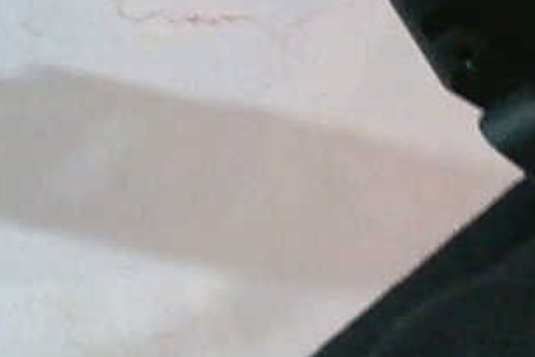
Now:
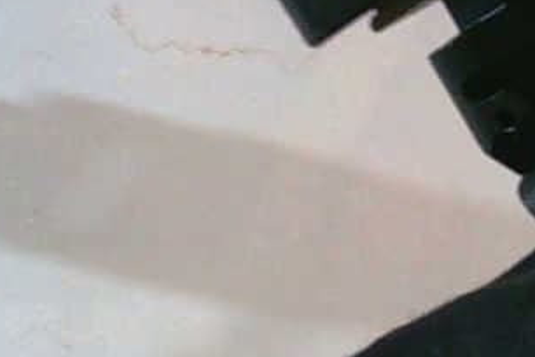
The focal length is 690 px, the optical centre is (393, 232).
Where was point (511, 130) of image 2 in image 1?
[468, 63]
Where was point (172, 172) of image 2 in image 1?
[164, 141]
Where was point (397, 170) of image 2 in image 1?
[390, 132]
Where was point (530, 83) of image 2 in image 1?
[481, 14]
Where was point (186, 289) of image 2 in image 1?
[183, 256]
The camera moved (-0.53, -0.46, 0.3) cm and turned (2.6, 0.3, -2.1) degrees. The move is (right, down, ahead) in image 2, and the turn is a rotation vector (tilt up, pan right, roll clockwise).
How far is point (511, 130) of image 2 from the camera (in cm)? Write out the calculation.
Same point in image 1: (468, 63)
Lens distortion: small
With the camera's turn undone = (468, 63) rotated by (-2.6, -0.3, 2.1) degrees = (469, 99)
Disparity in x = 469 - 511 = -42 px
Pixels from centre = 469 - 393 = 76 px
Depth = (focal length × move right - pixels from centre × move ahead) / disparity = (690 × (-0.53) - 76 × 0.3) / (-42) = (-365.7 - 22.8) / (-42) = -388.5 / (-42) = 9.2 cm
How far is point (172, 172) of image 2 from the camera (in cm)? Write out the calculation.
Same point in image 1: (164, 141)
Lens distortion: small
With the camera's turn undone = (164, 141) rotated by (-2.6, -0.3, 2.1) degrees = (164, 164)
Disparity in x = 164 - 172 = -8 px, too small to triangulate
Depth by eye ≈ 37.4 cm
